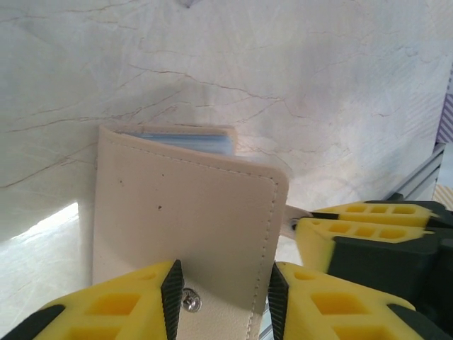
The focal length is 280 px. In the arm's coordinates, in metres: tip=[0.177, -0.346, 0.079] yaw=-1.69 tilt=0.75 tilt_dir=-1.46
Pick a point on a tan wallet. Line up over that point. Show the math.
Tan wallet: pixel (208, 210)
Spot straight below the gripper: (224, 276)
Offset right in the image ~ -0.003 m
Offset up in the image ~ 0.023 m
Image right, in the arm's axes = (cos(yaw), sin(yaw)) = (cos(-1.69), sin(-1.69)) = (-0.119, -0.993)
Image up, in the arm's axes = (-sin(yaw), cos(yaw)) = (0.993, -0.119)
Move = offset right * image right + offset up * image up = -0.003 * (-0.119, -0.993) + 0.023 * (0.993, -0.119) = (0.023, 0.000) m
Target = tip + move = (0.177, -0.346) + (0.023, 0.000) = (0.200, -0.346) m
Length of the move = sqrt(0.023**2 + 0.000**2) = 0.023 m
Lined up before moving (within 0.02 m)? 0.023 >= 0.02, so no
